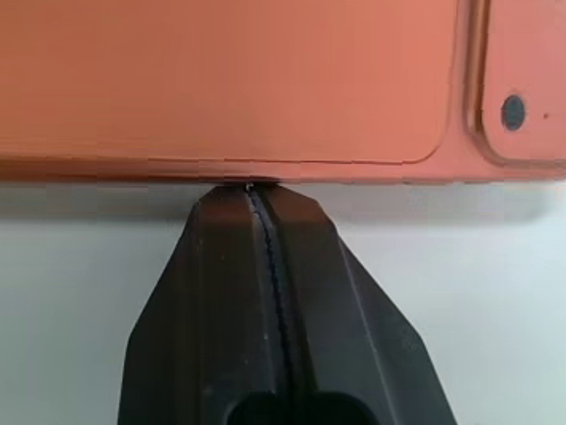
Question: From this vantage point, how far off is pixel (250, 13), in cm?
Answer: approximately 8.8 cm

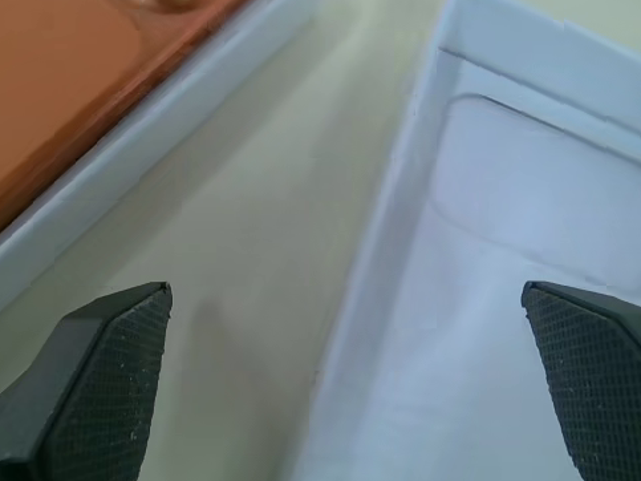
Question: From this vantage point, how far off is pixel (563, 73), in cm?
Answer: approximately 15.6 cm

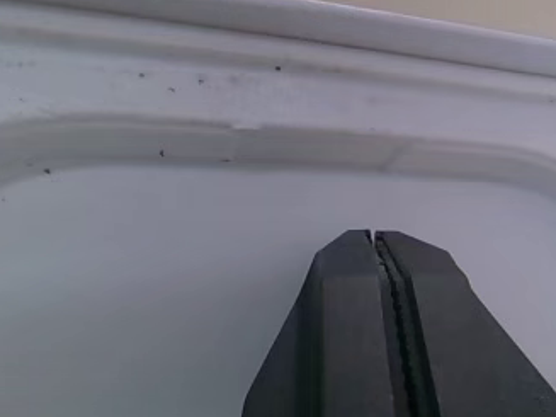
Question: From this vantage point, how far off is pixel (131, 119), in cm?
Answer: approximately 9.7 cm

